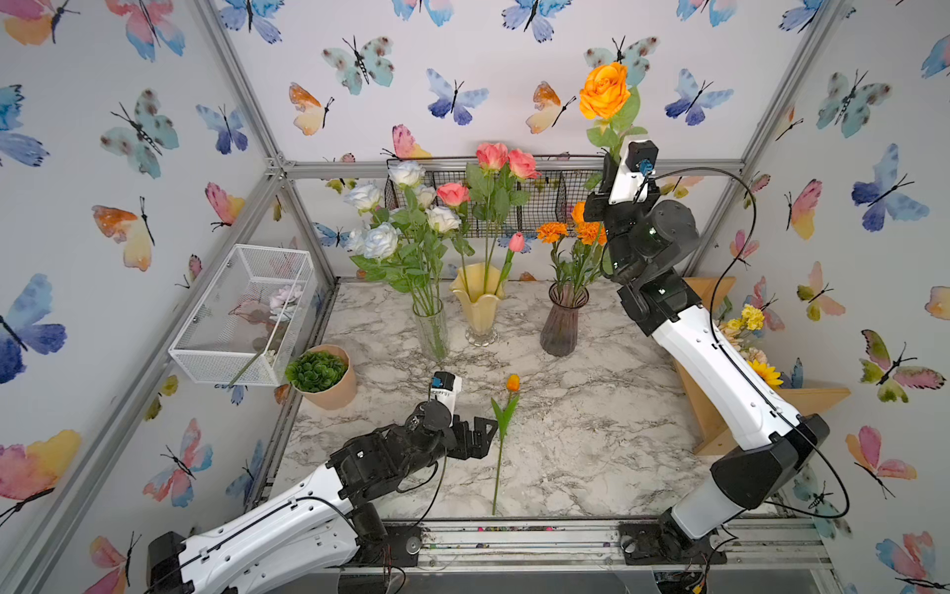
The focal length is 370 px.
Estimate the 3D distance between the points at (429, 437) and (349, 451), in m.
0.111
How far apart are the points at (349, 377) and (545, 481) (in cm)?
50.5
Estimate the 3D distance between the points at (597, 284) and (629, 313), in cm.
71.7
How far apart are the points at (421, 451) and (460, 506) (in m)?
0.340
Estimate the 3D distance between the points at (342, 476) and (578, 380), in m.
0.659
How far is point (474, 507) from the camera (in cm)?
80.6
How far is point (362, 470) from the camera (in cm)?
50.4
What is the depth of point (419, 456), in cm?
57.1
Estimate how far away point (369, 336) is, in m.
1.097
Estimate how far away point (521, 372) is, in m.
1.013
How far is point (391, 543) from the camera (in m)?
0.750
